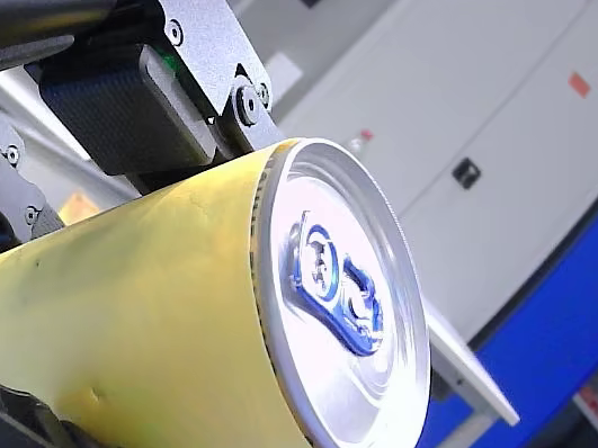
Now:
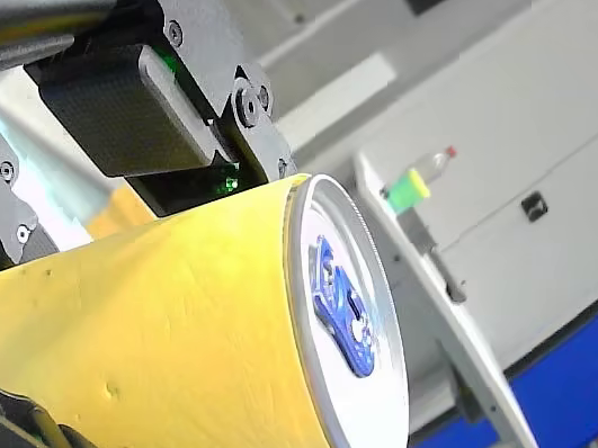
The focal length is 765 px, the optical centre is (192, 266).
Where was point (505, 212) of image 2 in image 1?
[436, 184]
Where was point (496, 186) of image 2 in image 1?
[422, 161]
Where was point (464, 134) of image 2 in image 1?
[380, 115]
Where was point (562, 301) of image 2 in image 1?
[513, 261]
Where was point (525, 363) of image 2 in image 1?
[487, 330]
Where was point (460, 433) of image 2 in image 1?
[435, 414]
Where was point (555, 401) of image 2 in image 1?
[527, 362]
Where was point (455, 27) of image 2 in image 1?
[353, 10]
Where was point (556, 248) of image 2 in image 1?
[497, 209]
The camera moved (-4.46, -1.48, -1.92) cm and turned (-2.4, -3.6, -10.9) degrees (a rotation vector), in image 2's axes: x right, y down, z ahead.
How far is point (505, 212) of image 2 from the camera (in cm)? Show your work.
In image 1: (436, 184)
Lens distortion: too large to triangulate
Depth by eye ≈ 224.1 cm
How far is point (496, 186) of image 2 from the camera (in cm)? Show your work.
In image 1: (422, 161)
Lens distortion: too large to triangulate
Depth by eye ≈ 223.0 cm
